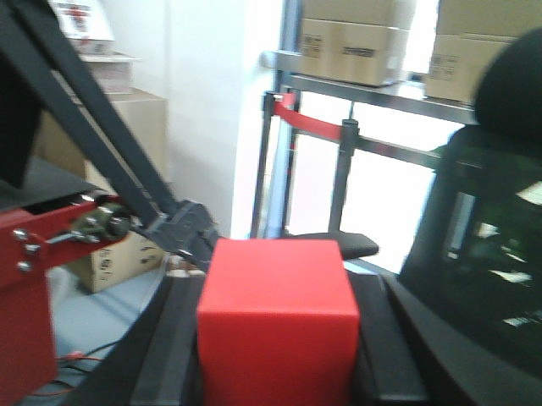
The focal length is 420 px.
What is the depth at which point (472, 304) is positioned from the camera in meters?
0.885

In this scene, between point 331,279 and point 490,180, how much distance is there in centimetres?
88.2

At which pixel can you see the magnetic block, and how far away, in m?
[276, 330], 0.080 m

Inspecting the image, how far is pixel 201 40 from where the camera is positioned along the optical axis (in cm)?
152.6

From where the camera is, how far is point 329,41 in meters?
1.157

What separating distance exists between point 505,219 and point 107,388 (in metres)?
0.924

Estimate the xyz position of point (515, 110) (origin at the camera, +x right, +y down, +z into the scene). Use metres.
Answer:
(0.462, -0.149, 0.798)

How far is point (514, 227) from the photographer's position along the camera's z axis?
844 millimetres

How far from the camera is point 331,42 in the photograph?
115.3 cm

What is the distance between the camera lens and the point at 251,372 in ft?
0.276

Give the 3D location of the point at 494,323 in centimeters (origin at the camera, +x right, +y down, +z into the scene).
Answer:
(45.1, 27.1, 84.9)

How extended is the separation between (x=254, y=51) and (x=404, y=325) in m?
1.485

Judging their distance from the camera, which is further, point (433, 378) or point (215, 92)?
point (215, 92)

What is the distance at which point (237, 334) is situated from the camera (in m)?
0.081

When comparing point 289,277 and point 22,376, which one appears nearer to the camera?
point 289,277

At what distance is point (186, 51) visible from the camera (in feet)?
5.194

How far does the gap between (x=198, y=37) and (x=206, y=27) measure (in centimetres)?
5.3

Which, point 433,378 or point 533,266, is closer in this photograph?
point 433,378
